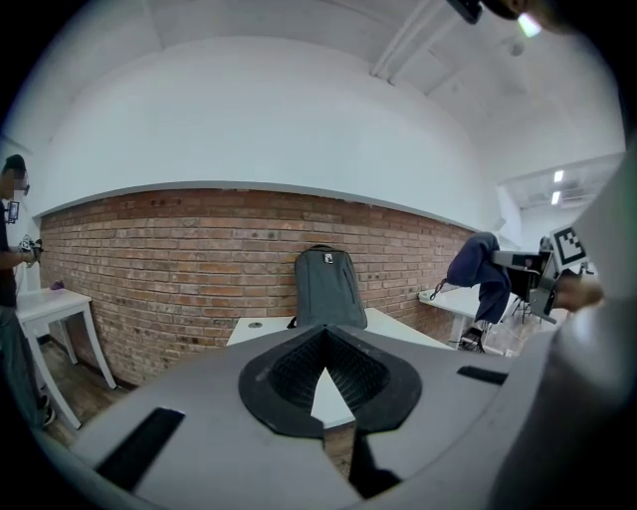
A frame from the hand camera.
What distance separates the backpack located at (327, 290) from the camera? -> The backpack located at (327, 290) sits about 58.1 cm away.
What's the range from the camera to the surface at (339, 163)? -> Maybe 69.7 cm.
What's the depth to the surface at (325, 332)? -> It's 9.9 cm away.
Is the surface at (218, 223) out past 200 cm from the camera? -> No
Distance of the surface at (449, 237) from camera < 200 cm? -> Yes
